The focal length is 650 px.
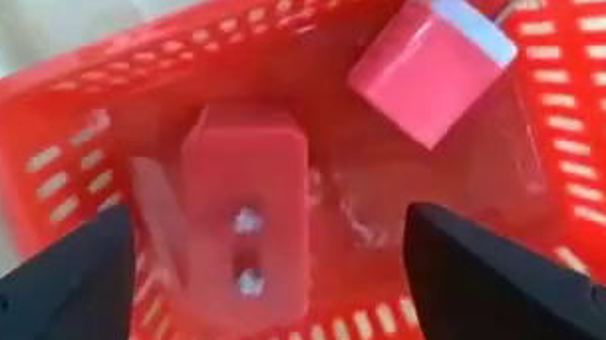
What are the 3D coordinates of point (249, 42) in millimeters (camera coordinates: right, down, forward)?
(-16, -37, 184)

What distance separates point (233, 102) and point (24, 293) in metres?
0.124

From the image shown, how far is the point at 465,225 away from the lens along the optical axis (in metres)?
0.099

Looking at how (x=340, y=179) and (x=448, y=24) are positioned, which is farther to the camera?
(x=340, y=179)

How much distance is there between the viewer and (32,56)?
0.610ft

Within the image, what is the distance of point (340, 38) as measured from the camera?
191 millimetres

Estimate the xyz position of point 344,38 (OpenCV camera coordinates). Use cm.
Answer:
(1.2, -3.9, 19.1)

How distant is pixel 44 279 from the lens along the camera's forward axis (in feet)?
0.242

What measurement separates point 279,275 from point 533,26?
9.9cm

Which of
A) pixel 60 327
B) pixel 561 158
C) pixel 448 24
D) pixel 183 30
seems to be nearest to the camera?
pixel 60 327

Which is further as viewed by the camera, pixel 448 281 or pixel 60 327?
pixel 448 281

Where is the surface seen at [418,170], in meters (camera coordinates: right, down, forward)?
(0.034, 0.000, 0.202)

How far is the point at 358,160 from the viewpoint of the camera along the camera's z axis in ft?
0.656

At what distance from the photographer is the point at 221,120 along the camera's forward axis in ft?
0.497

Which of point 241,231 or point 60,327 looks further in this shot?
point 241,231

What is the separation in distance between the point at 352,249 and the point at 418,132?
0.171 feet

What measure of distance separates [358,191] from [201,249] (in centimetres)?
7.2

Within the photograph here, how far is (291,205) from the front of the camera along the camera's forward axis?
14.2 cm

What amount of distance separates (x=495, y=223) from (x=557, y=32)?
0.062 m

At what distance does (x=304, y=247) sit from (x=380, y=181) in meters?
0.064

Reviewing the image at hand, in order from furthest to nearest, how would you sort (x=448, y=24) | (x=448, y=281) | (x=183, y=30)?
(x=448, y=24) > (x=183, y=30) > (x=448, y=281)

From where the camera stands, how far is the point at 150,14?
0.186 meters

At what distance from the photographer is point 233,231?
14.2 cm
